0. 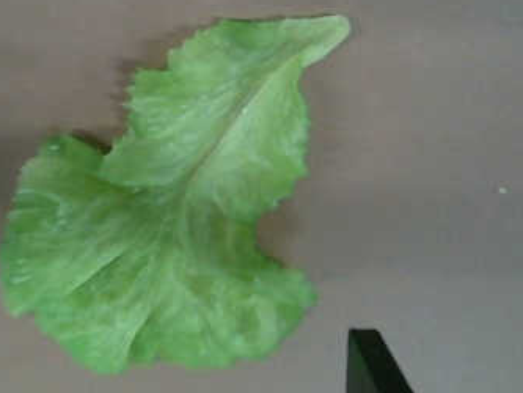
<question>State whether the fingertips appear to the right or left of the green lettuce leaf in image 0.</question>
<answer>right</answer>
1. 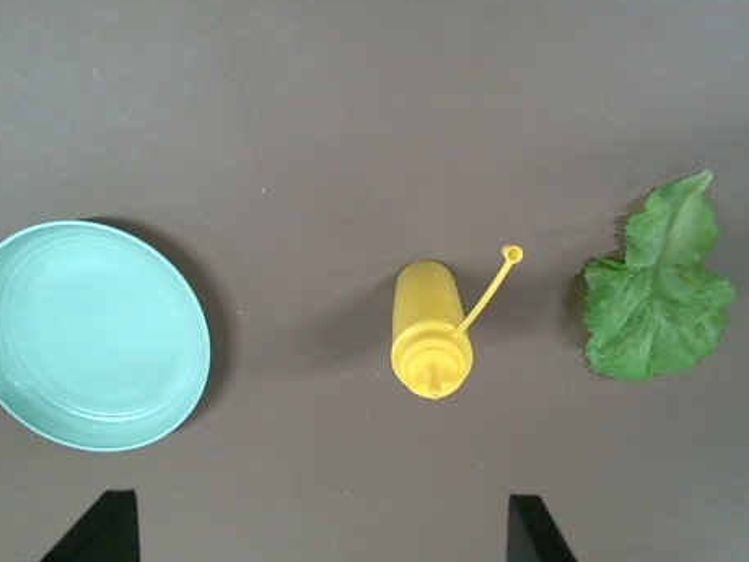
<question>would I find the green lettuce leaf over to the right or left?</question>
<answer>right</answer>
